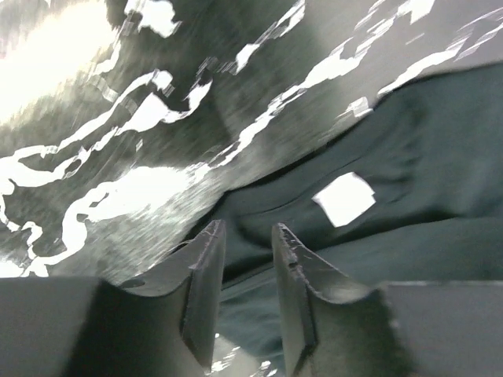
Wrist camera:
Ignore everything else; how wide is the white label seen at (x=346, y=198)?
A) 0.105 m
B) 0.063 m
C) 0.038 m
C

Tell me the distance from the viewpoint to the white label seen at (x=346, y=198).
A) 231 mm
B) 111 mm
A

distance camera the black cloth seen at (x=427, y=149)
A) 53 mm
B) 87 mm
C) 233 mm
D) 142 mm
C

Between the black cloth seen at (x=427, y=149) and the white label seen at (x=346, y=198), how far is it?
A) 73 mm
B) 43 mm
A

